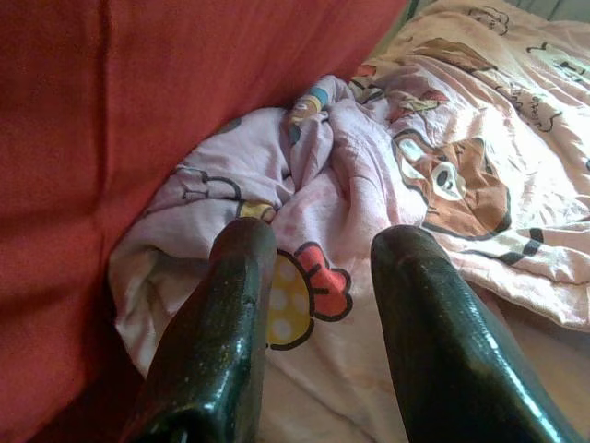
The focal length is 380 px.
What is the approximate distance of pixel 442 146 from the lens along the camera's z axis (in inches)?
20.05

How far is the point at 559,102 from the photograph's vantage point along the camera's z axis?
2.393ft

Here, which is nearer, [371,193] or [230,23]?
[230,23]

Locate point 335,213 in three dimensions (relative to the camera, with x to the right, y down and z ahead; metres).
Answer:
(0.032, -0.007, 0.291)

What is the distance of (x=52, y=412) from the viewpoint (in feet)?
0.804

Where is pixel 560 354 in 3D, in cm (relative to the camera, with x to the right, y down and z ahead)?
(19.6, 9.7, 26.8)

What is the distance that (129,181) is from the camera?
0.214m

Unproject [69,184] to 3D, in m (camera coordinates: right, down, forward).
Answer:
(-0.098, -0.017, 0.160)

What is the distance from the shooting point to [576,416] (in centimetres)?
25.4

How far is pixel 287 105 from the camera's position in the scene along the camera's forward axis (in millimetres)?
449

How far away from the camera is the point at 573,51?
38.10 inches

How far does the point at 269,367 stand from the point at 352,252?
97 millimetres

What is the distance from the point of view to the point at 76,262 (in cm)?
21.1

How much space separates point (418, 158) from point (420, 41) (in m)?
0.552

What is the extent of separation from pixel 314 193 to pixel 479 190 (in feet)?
0.881

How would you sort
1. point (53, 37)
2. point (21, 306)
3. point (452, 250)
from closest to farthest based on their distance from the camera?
point (53, 37)
point (21, 306)
point (452, 250)

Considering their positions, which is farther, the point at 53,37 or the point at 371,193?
the point at 371,193

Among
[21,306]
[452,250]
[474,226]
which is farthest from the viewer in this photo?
[474,226]

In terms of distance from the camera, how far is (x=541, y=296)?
0.295 metres

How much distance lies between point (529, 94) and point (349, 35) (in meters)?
0.427

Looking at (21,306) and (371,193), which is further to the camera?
(371,193)

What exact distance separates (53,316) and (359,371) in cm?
19.6
